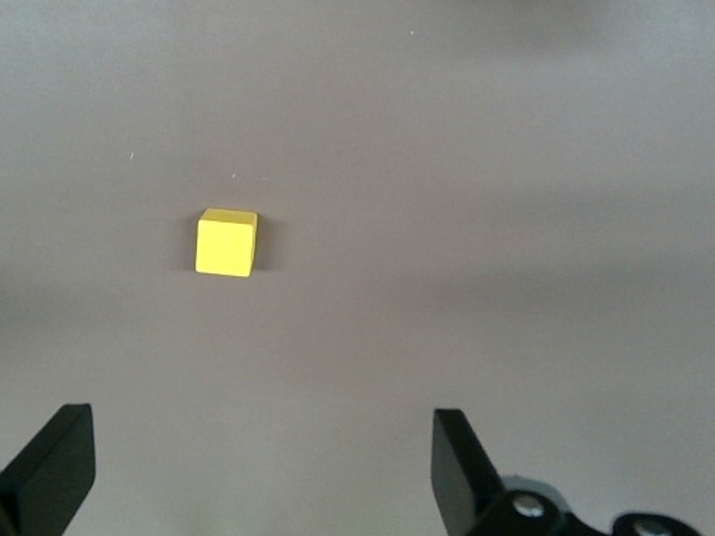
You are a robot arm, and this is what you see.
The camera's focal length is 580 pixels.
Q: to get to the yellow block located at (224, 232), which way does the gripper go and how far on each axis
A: To get to the yellow block located at (224, 232): 6.0 centimeters to the left, 0.1 centimeters up and 36.1 centimeters forward.
